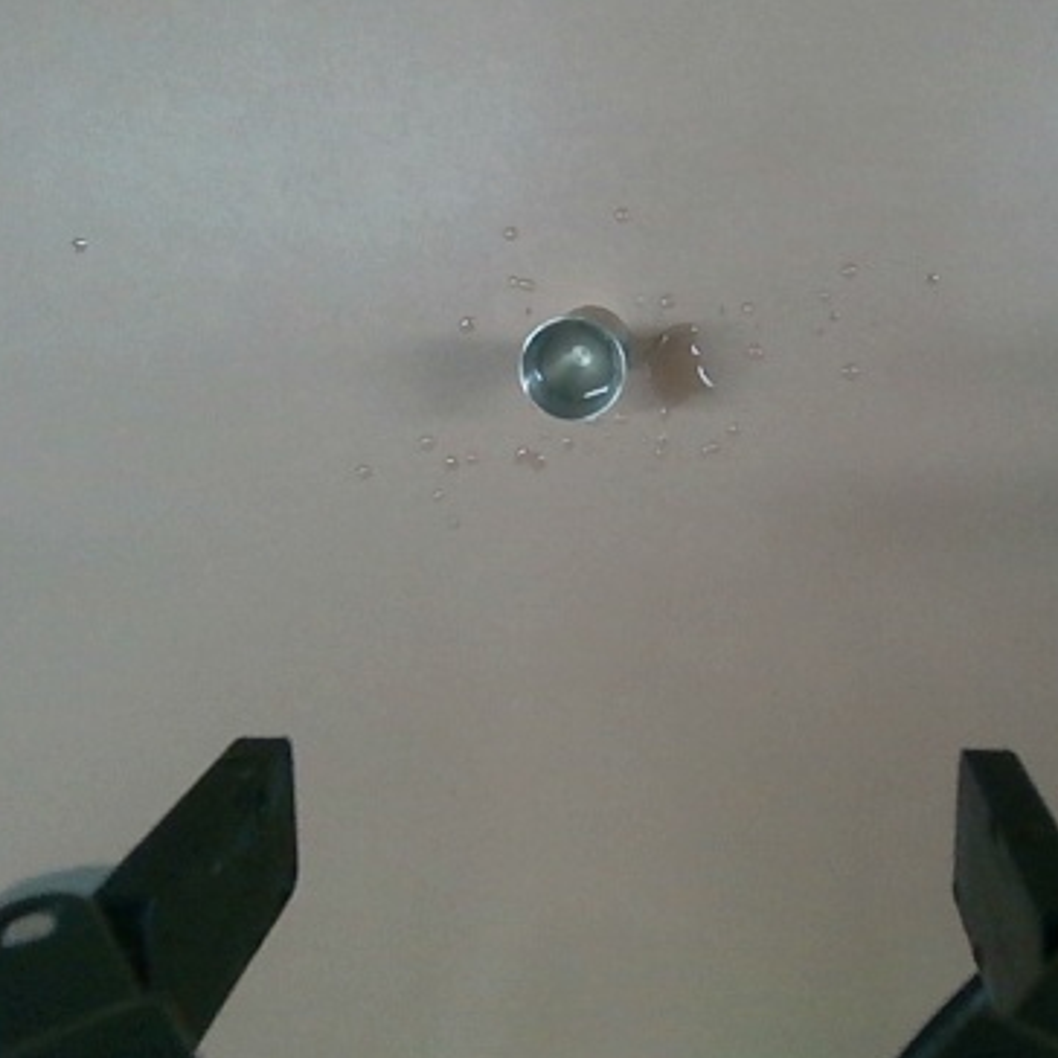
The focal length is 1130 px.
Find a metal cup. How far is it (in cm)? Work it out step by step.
Position in the image: (576, 358)
Endpoints: (576, 309), (576, 420)
Apparent size = 420 - 309 = 111 px
Real size ≈ 5.1 cm
Distance from the camera = focal length · real size / apparent size = 1130 · 5.1 / 111 = 51.9 cm
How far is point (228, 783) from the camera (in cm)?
14.5
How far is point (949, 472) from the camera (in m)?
0.640
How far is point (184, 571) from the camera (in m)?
0.640
